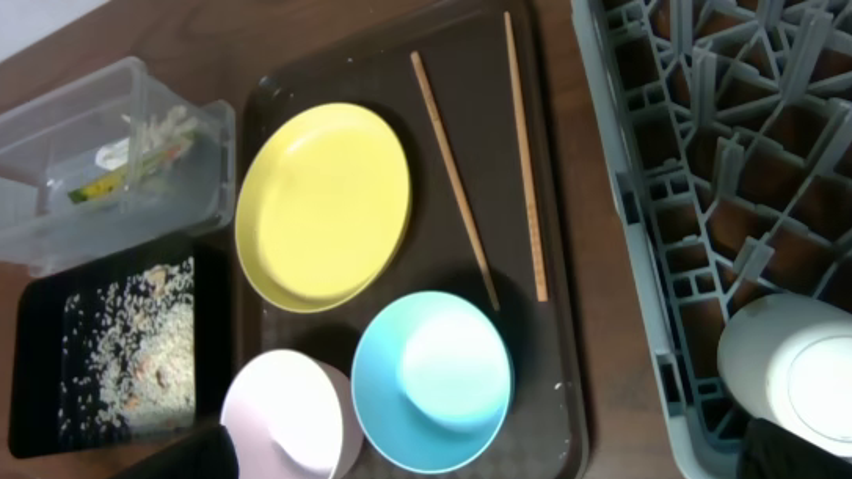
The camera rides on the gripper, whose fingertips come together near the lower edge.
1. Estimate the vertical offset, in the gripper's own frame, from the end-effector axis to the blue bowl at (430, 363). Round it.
0.15 m down
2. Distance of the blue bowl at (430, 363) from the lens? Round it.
0.38 m
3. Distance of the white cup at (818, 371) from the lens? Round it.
0.21 m
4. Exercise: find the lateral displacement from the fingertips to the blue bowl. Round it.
0.04 m to the left
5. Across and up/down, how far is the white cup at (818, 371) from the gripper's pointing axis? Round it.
0.14 m to the right; 0.05 m down
